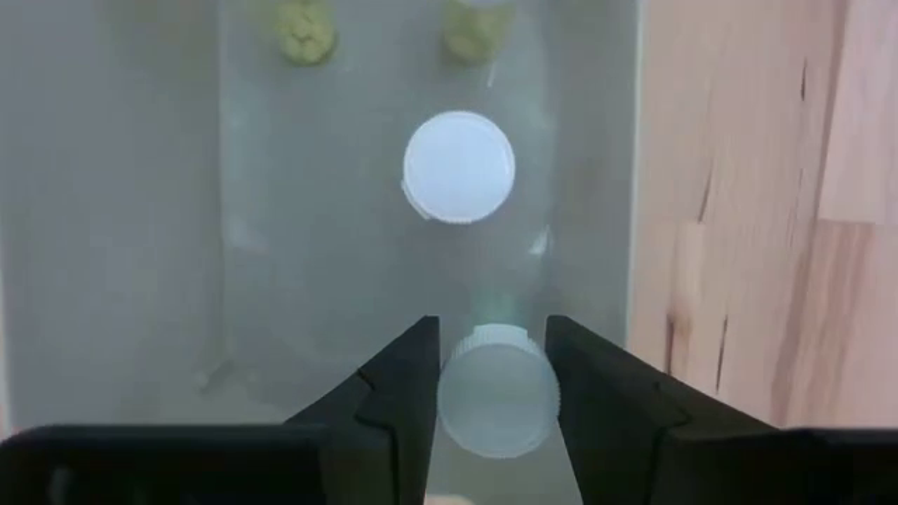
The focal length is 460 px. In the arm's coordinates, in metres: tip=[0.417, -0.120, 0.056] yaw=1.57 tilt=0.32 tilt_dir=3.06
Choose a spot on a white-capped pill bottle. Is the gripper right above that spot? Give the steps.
White-capped pill bottle: at (494, 400)
Spot straight below the gripper: (493, 331)
Gap right in the image ≈ -0.002 m
Gap up in the image ≈ -0.010 m
Image right, in the arm's axes = (cos(yaw), sin(yaw)) = (cos(1.57), sin(1.57)) = (0.001, 1.000)
Image up, in the arm's axes = (-sin(yaw), cos(yaw)) = (-1.000, 0.001)
Move = gap right × image right + gap up × image up = -0.002 × (0.001, 1.000) + (-0.010) × (-1.000, 0.001) = (0.010, -0.002) m
Goal = tip + move = (0.417, -0.120) + (0.010, -0.002) = (0.427, -0.122) m
Distance to move = √(0.010² + (-0.002)²) = 0.010 m
Lined up (within 0.02 m)? 0.010 < 0.02, so yes
